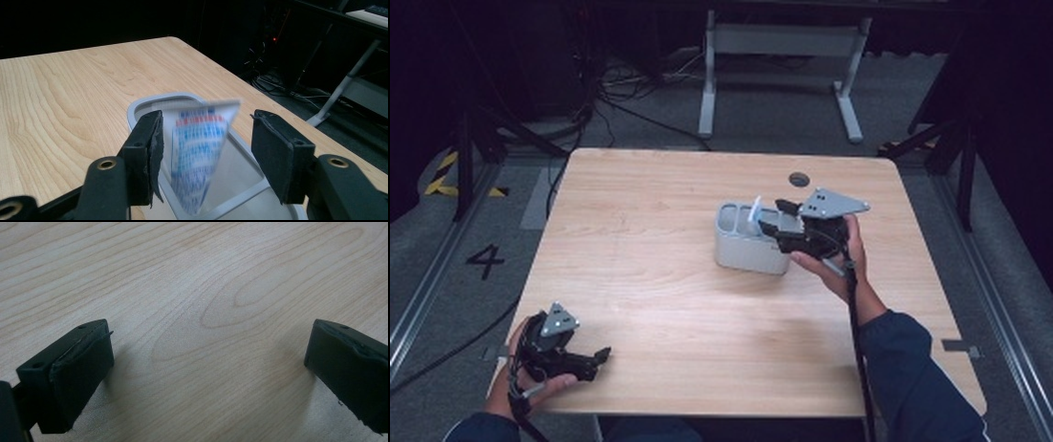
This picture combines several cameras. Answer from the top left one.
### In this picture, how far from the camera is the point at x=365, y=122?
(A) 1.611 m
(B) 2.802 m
A

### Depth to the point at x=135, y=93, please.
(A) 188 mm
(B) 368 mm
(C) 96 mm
B

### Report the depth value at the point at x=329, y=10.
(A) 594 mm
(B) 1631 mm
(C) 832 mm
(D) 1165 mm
C

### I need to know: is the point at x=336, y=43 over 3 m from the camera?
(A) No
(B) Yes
A

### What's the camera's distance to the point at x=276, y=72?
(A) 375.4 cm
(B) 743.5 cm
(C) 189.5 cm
C

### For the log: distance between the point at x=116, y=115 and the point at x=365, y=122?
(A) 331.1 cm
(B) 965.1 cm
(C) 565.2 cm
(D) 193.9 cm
D

